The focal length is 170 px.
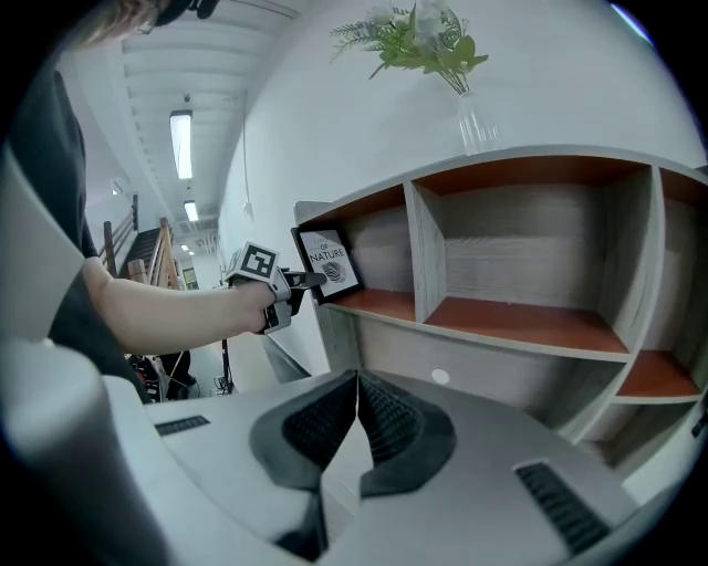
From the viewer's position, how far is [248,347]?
2.972ft

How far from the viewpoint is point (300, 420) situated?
0.201 feet

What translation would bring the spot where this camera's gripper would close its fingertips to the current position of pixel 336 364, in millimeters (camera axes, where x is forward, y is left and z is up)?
(428, 59, -219)

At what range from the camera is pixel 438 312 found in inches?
10.59

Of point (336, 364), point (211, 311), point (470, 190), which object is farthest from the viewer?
point (336, 364)

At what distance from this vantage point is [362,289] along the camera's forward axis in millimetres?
475

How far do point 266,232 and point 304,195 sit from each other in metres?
0.550

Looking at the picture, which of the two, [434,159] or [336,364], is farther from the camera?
[336,364]

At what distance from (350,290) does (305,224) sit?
0.209 meters

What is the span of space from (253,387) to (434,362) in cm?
116.4

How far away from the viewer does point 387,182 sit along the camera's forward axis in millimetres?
219

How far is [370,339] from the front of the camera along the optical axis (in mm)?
542

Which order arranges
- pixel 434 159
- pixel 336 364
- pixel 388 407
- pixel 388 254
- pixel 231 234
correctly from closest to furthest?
pixel 388 407 → pixel 434 159 → pixel 388 254 → pixel 336 364 → pixel 231 234

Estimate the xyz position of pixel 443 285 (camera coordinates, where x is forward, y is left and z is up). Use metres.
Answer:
(0.304, -0.169, -0.002)

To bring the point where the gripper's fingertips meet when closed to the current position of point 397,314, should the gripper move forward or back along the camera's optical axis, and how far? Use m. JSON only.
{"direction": "forward", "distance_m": 0.186}

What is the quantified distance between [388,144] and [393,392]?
45.4 centimetres

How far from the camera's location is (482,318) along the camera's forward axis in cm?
21.9

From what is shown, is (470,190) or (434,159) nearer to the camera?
(470,190)

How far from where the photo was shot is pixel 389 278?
0.420 meters

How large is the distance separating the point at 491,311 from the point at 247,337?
1.154m

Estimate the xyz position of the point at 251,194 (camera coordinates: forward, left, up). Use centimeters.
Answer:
(105.2, 78.9, 68.5)

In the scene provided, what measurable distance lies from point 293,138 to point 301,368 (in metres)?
1.513

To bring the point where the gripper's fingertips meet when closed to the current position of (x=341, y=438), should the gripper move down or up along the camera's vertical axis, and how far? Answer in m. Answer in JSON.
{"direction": "down", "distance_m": 0.045}

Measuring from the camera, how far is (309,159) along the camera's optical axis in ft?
1.696

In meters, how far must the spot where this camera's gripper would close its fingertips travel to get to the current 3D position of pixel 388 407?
0.041

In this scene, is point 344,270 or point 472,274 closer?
point 472,274

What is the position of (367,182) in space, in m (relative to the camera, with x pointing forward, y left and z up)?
(0.386, -0.030, 0.259)
